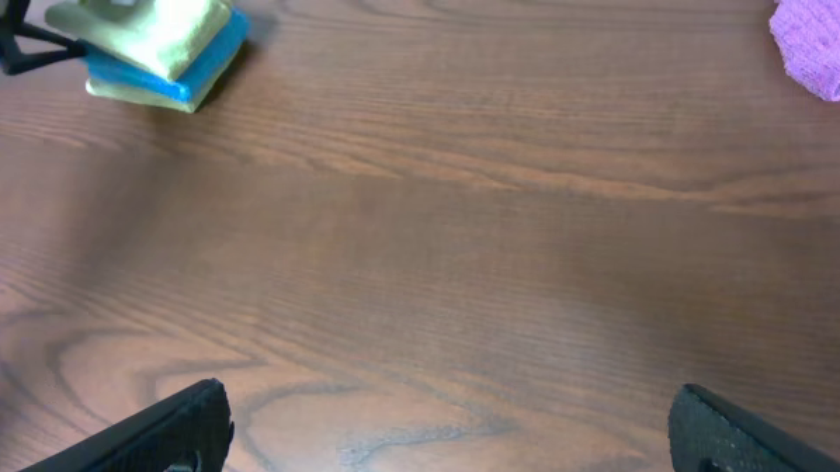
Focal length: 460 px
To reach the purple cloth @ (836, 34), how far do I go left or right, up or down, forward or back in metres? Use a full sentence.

Relative to the jaws and in their own frame, the purple cloth @ (836, 34) is 0.296 meters to the right, 0.078 meters up and 0.311 meters forward.

